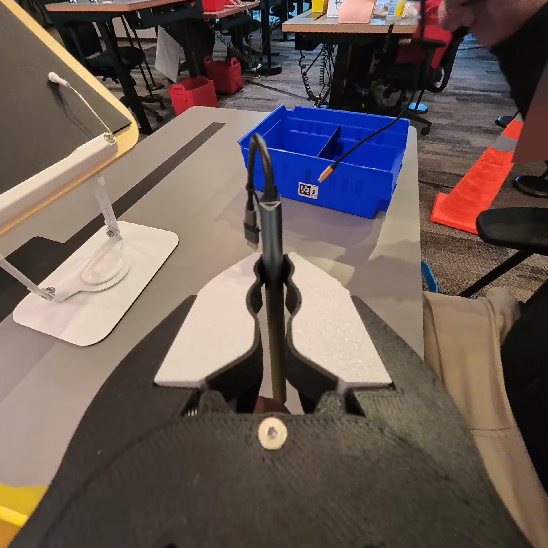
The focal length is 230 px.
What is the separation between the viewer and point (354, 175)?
0.381 m

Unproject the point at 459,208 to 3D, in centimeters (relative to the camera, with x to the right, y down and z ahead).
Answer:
(109.0, -38.7, 135.2)

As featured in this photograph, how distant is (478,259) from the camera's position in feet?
4.125

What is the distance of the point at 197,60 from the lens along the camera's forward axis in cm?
273.1

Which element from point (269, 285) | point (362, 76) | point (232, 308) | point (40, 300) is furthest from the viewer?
point (362, 76)

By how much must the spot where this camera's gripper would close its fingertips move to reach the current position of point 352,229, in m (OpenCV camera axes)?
(0.147, -0.072, 0.286)

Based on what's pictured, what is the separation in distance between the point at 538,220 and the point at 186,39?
3.560 meters

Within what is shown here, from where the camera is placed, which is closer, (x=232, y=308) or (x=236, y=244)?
(x=232, y=308)

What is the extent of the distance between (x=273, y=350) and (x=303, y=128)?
1.898 feet

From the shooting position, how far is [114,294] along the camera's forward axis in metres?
0.356

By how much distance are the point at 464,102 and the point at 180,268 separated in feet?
12.393

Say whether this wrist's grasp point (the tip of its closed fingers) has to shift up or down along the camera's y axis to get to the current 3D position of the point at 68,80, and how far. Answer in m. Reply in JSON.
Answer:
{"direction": "up", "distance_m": 0.234}

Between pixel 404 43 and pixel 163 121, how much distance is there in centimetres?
231.1

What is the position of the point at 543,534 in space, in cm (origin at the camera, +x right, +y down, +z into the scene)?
(23.0, 22.2, 19.6)

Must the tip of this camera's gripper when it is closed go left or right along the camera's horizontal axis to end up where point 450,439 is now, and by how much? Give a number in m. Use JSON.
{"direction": "right", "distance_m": 0.039}

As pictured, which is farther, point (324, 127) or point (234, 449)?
point (324, 127)

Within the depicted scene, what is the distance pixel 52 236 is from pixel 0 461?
0.367 metres

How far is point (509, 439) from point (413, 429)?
1.033ft

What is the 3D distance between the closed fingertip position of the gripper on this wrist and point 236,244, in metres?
0.285

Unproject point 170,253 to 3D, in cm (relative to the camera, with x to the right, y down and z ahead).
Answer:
(-18.2, -3.7, 40.4)

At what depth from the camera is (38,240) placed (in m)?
0.439

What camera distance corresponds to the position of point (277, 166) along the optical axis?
0.435m

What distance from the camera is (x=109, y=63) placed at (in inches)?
79.08

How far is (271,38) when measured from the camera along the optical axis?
492.9 cm

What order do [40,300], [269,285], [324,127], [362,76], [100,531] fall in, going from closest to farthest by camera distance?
[100,531], [269,285], [40,300], [324,127], [362,76]

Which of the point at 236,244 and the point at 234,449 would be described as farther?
the point at 236,244

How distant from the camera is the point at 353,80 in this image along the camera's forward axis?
86.78 inches
